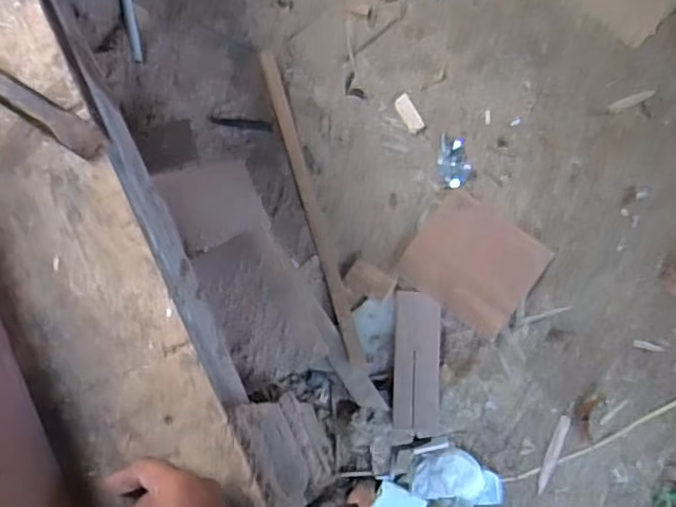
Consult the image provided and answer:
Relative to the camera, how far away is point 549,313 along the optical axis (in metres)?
1.27

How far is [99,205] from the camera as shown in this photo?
533 mm

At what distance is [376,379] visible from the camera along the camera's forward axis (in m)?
1.25

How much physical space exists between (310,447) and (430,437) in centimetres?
56.0

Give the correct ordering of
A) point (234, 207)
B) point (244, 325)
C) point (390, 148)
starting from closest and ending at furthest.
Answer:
point (244, 325) < point (234, 207) < point (390, 148)

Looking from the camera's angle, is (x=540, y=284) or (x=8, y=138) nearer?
(x=8, y=138)

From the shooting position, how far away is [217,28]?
141.6cm

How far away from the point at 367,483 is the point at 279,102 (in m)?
0.82

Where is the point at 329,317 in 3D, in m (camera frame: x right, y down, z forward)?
(-0.020, 0.133, 1.263)

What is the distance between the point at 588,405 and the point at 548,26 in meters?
0.80

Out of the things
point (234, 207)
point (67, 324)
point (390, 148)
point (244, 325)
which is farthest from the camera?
point (390, 148)

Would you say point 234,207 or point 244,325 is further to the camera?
point 234,207

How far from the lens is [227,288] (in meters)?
0.80

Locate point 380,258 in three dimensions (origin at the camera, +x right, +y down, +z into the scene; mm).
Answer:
(83, 16, 1290)

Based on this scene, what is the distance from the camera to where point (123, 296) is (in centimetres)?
51.5

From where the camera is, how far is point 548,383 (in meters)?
1.25

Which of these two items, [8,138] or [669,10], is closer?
[8,138]

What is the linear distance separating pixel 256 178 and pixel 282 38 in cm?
33.1

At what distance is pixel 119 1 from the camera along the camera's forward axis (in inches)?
53.98

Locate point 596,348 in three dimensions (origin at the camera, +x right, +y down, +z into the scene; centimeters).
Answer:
(50.9, 19.4, 125.8)

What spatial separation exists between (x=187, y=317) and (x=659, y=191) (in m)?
1.07

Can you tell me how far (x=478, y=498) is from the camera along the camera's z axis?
1.22 metres

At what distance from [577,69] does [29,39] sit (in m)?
1.14
